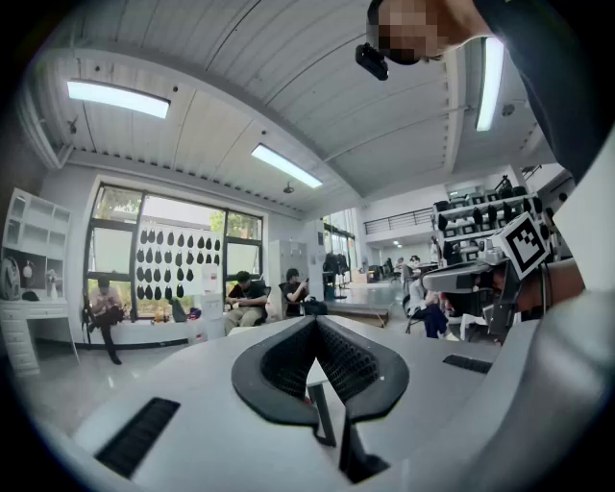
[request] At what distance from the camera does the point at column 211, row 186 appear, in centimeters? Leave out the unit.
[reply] 233.5
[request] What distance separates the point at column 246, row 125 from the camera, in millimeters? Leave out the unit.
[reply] 1383
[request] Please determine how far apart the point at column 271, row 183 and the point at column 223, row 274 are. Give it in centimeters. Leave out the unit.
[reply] 209.4
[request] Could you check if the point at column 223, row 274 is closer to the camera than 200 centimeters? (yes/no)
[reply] No.
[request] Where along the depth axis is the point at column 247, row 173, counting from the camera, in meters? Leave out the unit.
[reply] 2.303
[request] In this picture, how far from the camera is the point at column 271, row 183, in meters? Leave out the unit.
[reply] 2.694
